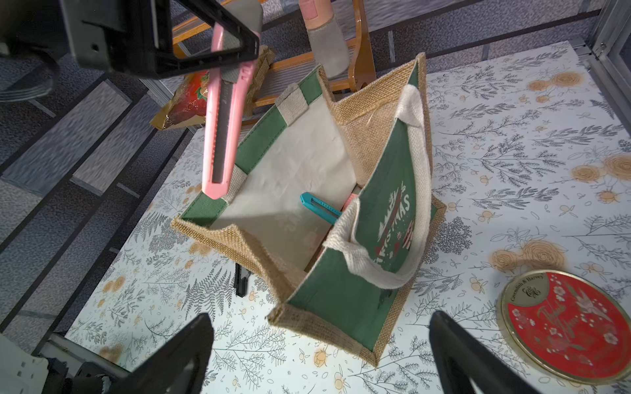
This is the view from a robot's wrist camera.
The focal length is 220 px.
1. For an observer way out past the teal knife at (318, 206) and the pink knife at (223, 129), facing the camera, which would be the foreground object, the pink knife at (223, 129) or the teal knife at (318, 206)?
the teal knife
2. If this image loads line by line from the bottom up, which of the teal knife at (318, 206) or the open pouch at (341, 307) appears on screen first?
the open pouch
3. Which direction, right or left as seen in the image, should the pink knife at (223, 129) be nudged to get it farther from the teal knife at (318, 206)?
left
4. A crop window is centered on the pink knife at (223, 129). To re-center it on the open pouch at (341, 307), which way should it slide, right or left?
right
